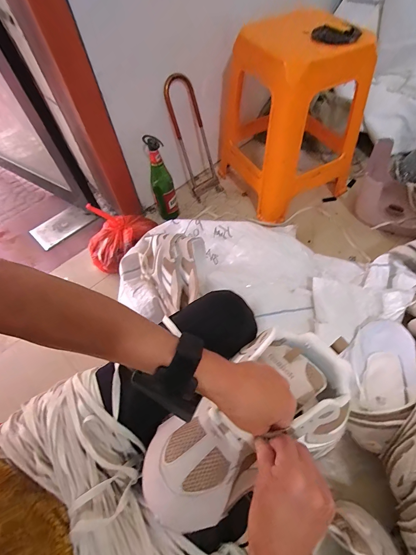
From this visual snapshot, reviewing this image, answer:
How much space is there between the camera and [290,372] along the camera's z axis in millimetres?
335

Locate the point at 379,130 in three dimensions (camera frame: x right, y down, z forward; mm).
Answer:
(657, -560, 1060)

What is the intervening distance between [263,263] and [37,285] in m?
0.62

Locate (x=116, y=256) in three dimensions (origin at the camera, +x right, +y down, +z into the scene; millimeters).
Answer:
(-264, -61, 850)

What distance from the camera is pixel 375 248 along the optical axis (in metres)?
0.89

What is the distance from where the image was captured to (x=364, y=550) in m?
0.44

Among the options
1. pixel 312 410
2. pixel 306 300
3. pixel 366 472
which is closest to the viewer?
pixel 312 410

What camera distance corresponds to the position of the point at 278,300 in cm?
74.1

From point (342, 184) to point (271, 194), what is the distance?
0.994ft

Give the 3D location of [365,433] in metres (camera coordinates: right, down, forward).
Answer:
(0.319, 0.314, 0.561)

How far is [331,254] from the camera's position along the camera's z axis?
2.936 ft

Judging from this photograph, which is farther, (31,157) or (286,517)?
(31,157)

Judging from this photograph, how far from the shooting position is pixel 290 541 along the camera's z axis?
0.23 m

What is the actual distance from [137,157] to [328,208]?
0.74 meters

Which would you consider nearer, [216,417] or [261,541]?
[261,541]

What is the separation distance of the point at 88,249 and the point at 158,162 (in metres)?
0.33

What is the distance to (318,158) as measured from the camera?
1.16 metres

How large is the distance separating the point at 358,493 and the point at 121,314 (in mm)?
672

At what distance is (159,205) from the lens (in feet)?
3.23

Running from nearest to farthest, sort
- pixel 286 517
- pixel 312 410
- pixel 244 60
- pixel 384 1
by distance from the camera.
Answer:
pixel 286 517 → pixel 312 410 → pixel 244 60 → pixel 384 1

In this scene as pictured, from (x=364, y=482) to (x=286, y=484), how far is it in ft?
1.64

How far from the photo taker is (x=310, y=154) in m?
1.16

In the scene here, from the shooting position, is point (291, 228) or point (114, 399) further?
point (291, 228)
